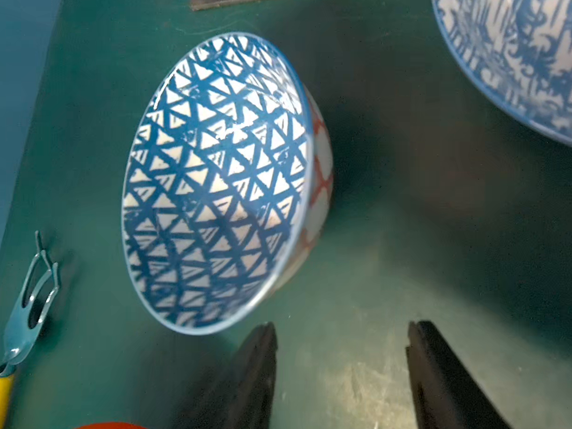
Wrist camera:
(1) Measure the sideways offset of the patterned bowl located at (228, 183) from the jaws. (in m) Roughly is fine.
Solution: Left 0.06 meters.
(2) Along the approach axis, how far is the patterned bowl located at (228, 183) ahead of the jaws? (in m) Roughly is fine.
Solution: Around 0.09 meters.
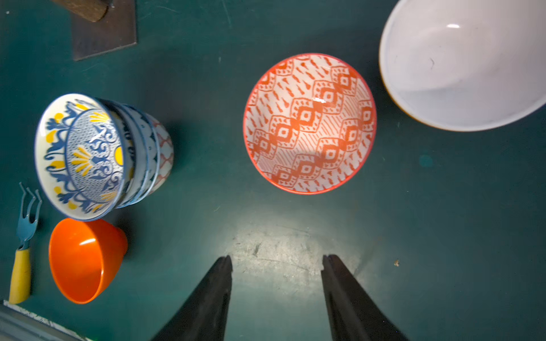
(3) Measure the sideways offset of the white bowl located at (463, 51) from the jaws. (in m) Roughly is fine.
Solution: Right 0.18 meters.
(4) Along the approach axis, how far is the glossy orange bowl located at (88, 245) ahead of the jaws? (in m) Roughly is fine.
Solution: Around 0.16 meters.
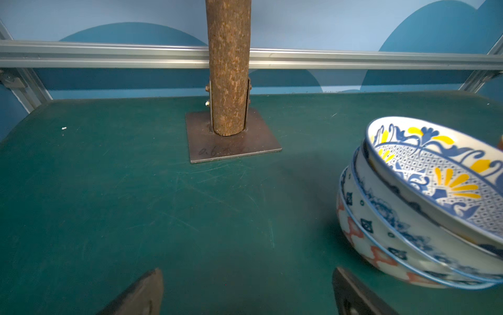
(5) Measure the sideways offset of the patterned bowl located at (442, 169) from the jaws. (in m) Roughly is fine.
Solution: Right 0.16 meters.
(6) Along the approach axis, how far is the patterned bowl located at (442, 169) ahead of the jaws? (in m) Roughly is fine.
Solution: Around 0.07 meters.
